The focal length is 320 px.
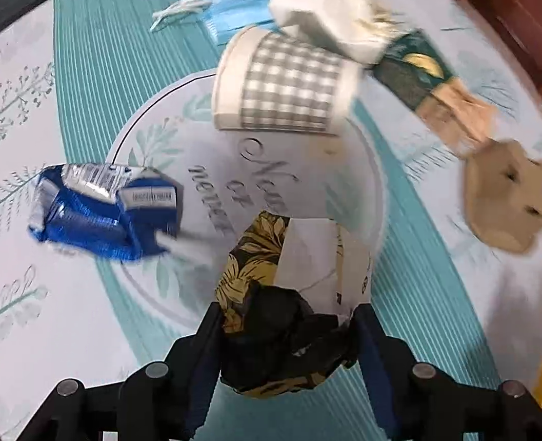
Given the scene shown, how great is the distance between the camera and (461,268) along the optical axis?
23.0cm

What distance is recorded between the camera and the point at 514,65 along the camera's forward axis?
135.5 cm

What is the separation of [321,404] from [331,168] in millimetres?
179

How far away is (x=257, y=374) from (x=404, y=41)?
291mm

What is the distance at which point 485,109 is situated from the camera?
0.23 m

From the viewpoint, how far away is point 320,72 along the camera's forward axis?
198 mm

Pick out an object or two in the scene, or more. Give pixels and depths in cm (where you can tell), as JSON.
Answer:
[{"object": "green packet", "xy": [414, 72], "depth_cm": 24.1}, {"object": "checked paper cup", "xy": [286, 82], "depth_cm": 19.8}, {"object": "blue foil wrapper", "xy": [106, 211], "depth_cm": 18.9}, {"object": "white carton", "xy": [337, 16], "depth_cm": 20.2}, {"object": "round table", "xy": [19, 365]}]

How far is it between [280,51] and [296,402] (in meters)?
0.25

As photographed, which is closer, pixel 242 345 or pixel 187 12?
pixel 242 345

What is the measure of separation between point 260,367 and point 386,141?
0.22 meters

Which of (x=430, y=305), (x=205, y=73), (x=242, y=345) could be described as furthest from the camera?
(x=205, y=73)

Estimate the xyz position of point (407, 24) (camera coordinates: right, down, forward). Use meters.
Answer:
(0.160, -0.239, 0.303)

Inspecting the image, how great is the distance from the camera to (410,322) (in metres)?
0.22

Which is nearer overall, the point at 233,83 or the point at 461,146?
the point at 233,83

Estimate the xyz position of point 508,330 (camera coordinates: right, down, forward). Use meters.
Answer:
(0.218, 0.102, 0.219)

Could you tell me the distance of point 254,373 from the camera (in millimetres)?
99

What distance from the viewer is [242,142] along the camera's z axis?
243 mm

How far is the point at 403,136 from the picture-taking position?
0.842 ft
